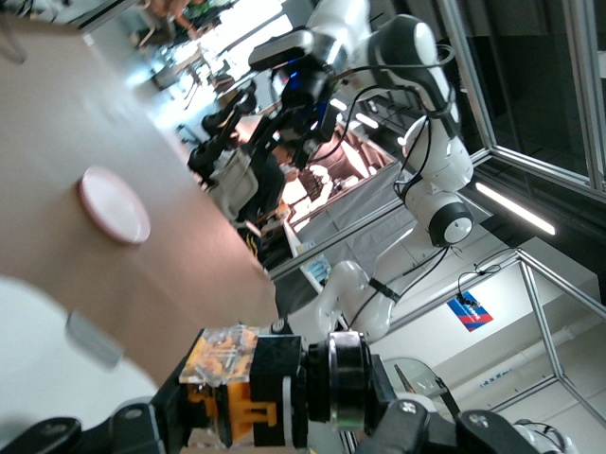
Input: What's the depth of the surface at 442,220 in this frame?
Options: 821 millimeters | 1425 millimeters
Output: 821 millimeters
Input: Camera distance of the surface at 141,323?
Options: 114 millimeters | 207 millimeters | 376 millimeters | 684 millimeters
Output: 684 millimeters
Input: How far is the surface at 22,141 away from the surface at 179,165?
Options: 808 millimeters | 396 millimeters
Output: 808 millimeters
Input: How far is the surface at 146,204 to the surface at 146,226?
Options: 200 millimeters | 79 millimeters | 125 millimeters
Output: 125 millimeters
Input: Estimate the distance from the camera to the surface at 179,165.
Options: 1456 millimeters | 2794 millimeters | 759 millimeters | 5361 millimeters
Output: 1456 millimeters
